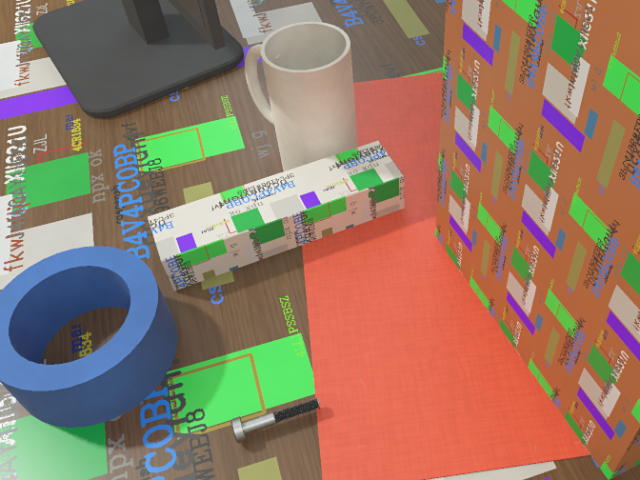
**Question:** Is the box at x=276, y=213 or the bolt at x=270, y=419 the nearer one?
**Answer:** bolt

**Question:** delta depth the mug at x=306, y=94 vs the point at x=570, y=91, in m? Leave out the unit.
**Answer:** 0.200

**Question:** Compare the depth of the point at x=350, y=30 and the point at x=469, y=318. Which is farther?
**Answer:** point at x=350, y=30

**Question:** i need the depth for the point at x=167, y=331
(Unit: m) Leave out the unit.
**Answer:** 0.446

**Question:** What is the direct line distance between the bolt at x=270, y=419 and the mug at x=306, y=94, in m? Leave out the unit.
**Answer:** 0.227

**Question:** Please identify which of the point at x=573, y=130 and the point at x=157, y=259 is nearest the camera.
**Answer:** point at x=573, y=130

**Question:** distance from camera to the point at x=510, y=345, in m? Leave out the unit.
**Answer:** 0.436

